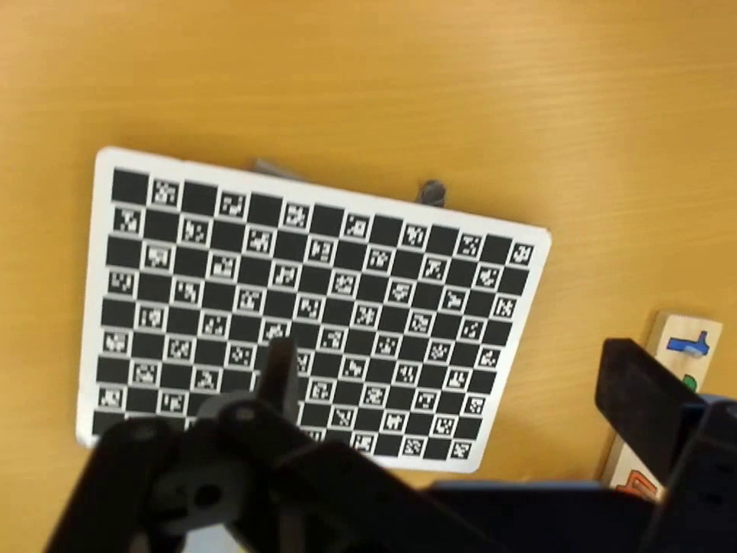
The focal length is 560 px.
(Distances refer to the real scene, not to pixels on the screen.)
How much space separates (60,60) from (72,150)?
5.1 cm

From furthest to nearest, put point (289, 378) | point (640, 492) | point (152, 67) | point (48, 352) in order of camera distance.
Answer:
point (640, 492) > point (48, 352) > point (152, 67) > point (289, 378)

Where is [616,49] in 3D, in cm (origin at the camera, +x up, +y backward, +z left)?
(15.5, -39.3, -16.8)

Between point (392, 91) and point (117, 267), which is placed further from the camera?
point (392, 91)

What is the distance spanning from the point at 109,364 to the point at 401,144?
240 mm

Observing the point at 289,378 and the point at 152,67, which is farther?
the point at 152,67

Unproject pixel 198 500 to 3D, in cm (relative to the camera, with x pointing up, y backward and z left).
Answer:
(-4.5, -11.1, 3.4)

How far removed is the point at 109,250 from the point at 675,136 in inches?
15.71

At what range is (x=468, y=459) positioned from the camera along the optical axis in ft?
1.47

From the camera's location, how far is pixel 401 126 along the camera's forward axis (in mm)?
375

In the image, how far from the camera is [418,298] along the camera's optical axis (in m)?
0.39

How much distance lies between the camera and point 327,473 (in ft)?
0.29

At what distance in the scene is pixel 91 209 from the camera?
34.5 cm

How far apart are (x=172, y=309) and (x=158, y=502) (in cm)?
27.6

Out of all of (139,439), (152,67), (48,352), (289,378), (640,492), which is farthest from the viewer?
(640,492)

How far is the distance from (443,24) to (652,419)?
0.986 ft

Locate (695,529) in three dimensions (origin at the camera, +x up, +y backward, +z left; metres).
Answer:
(-0.034, -0.078, -0.044)

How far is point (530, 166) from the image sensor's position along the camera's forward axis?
1.320ft

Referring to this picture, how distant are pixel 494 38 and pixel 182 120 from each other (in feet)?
0.68

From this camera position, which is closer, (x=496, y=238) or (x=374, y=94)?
(x=374, y=94)

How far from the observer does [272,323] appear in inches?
14.76

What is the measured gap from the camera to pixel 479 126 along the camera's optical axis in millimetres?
386

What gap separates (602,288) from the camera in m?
0.44
